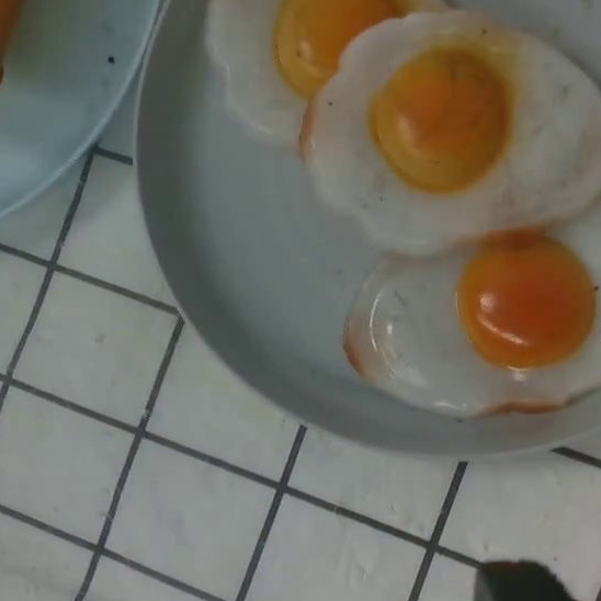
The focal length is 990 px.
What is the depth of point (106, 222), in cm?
32.2
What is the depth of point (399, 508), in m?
0.297
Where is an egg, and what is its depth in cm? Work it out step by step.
Location: (497, 327)
Endpoints: (482, 238), (534, 412)
Span in pixels = sqrt((534 - 482)^2 + (412 - 238)^2) = 182 px
True span ≈ 5.2 cm
Distance = focal length * true span / span in pixels = 990 * 5.2 / 182 = 28.3 cm
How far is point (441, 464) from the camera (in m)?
0.295
